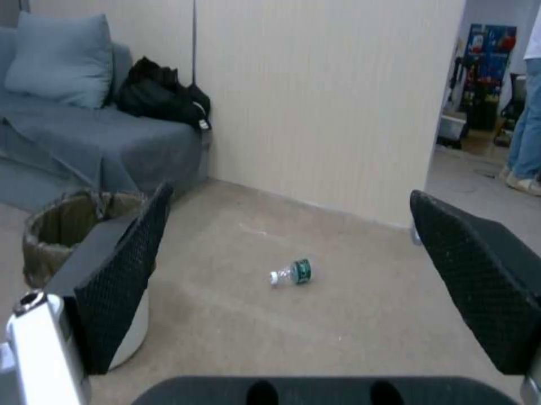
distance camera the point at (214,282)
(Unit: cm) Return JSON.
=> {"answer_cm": 94.6}
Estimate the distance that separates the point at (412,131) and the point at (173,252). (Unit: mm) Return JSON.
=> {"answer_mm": 1186}
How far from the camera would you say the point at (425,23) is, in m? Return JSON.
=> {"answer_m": 1.246}
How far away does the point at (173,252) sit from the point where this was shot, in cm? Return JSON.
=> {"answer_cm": 106.4}
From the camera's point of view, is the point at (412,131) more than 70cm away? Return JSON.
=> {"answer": true}
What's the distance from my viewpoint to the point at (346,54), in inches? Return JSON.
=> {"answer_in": 54.0}
